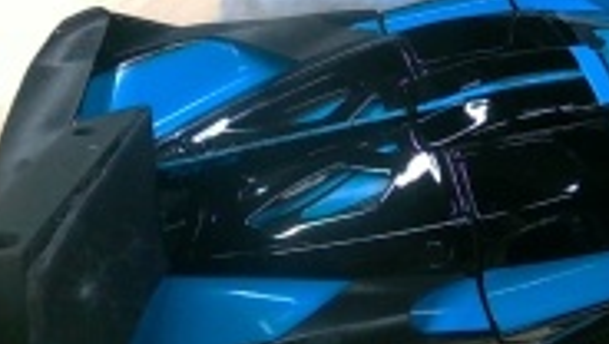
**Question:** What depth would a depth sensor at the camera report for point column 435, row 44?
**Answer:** ~10.2 cm

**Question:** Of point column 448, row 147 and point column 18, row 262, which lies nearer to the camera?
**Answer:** point column 18, row 262

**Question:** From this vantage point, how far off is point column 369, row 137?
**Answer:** ~9.4 cm

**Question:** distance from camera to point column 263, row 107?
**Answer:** ~9.8 cm

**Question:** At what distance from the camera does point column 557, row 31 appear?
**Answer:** ~10.3 cm

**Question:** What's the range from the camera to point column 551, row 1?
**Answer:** ~11.4 cm

